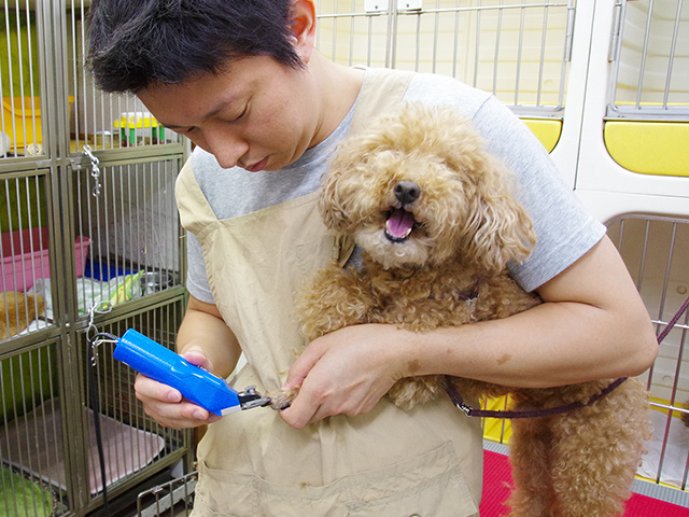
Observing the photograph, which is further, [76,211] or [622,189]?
[76,211]

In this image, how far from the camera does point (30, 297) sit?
1.54m

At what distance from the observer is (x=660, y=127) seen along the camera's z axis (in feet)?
4.11

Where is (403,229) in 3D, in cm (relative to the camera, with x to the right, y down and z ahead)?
(8, -4, 72)

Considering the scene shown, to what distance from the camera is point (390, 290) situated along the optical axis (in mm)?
821

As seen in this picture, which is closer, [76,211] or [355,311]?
[355,311]

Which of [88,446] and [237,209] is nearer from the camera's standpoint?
[237,209]

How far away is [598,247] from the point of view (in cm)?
72

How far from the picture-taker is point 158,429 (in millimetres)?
1996

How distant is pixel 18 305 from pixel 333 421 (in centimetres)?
117

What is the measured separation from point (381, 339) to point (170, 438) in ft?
5.02

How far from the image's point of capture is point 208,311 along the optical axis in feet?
3.32

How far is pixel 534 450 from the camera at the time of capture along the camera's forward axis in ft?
3.28

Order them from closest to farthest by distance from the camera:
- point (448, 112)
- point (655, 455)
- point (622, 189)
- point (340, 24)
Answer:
point (448, 112), point (622, 189), point (655, 455), point (340, 24)

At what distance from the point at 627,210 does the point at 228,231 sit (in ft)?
3.21

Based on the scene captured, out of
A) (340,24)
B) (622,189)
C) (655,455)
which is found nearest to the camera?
(622,189)

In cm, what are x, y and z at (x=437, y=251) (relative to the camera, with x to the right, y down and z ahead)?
(13, -1, 75)

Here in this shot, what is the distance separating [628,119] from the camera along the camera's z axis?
129 centimetres

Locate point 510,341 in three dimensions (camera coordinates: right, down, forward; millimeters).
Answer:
(226, 113, 725)

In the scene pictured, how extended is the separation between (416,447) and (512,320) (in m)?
0.22

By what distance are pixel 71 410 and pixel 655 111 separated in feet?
5.85

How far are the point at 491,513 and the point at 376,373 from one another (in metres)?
0.77

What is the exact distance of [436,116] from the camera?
29.6 inches
